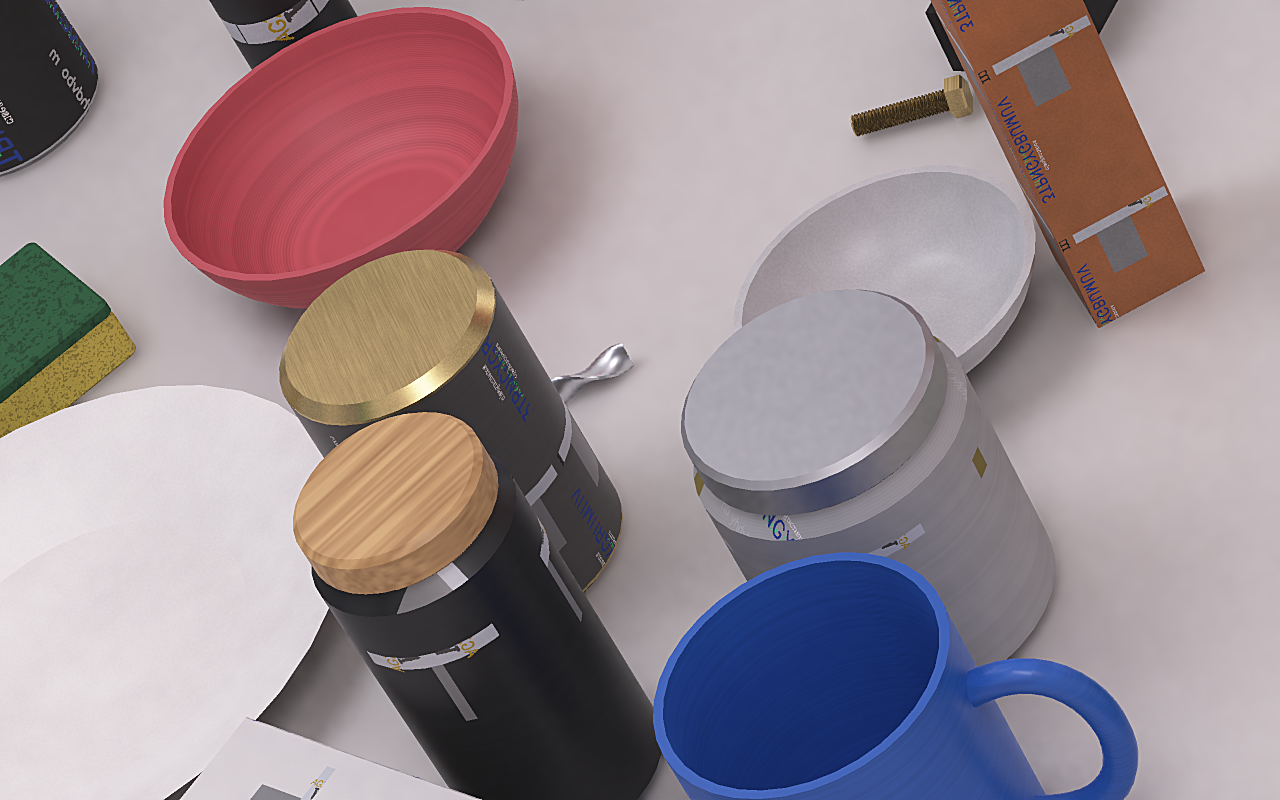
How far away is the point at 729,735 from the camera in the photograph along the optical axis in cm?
135.0

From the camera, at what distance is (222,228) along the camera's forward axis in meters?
1.685

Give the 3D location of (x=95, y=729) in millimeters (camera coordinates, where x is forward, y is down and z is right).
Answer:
(1554, 109, -180)

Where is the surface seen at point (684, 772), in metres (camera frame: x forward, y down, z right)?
(1.293, 0.102, 0.012)

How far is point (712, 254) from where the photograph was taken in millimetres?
1603

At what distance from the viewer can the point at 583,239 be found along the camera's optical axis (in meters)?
1.637

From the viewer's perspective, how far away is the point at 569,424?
149.6 centimetres

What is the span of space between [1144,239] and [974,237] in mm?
74

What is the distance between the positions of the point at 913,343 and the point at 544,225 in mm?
307

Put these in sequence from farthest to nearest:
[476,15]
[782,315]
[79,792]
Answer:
[476,15]
[79,792]
[782,315]

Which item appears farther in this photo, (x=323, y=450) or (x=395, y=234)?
(x=395, y=234)

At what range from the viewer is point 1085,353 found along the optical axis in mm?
1494

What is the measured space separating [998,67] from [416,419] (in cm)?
20.9

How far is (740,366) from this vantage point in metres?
1.394

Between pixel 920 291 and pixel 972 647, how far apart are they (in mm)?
180

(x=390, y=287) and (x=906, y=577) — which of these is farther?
(x=390, y=287)

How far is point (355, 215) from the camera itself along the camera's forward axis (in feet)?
5.554
